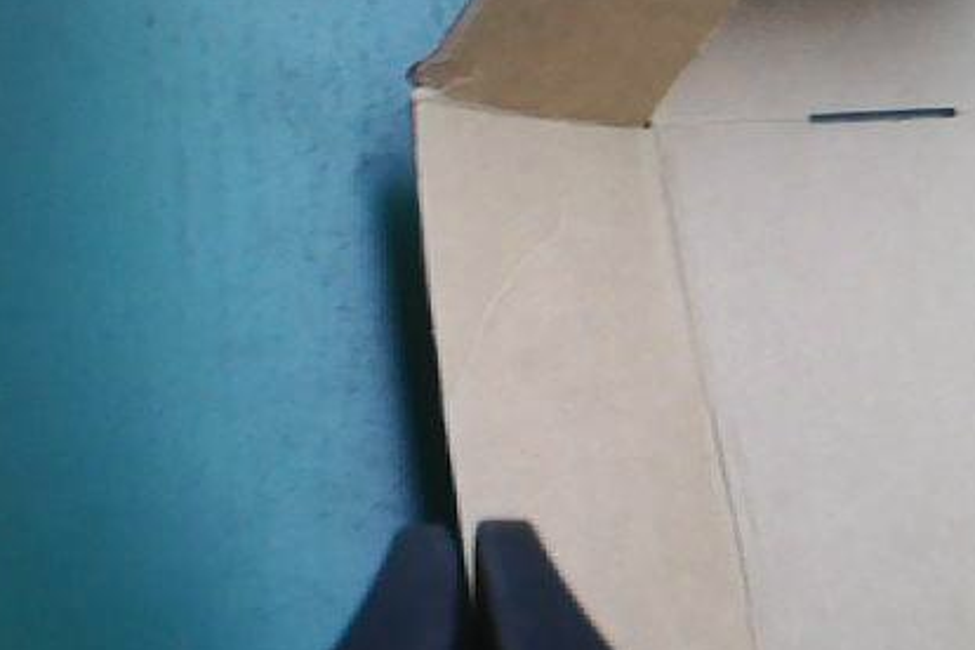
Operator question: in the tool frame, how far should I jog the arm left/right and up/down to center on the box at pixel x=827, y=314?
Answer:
0.129 m right; 0.073 m down
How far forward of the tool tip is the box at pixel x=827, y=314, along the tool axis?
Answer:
0.270 m
